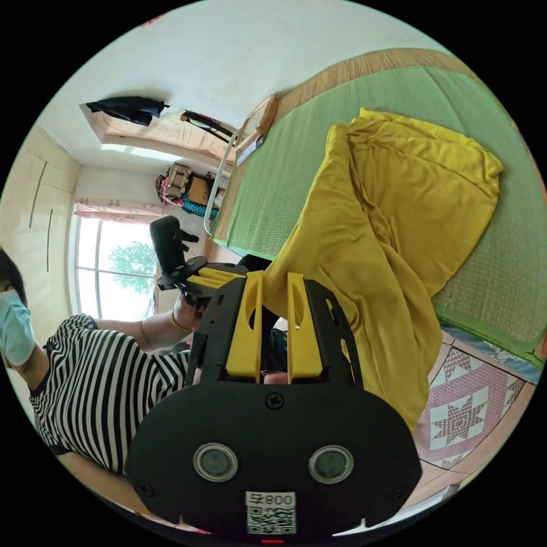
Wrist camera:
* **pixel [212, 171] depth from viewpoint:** 1911 mm
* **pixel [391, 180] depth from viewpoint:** 208 mm
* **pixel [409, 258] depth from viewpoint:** 193 mm
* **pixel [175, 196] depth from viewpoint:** 1834 mm
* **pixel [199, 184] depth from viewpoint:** 2040 mm
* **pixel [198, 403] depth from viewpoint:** 41 mm
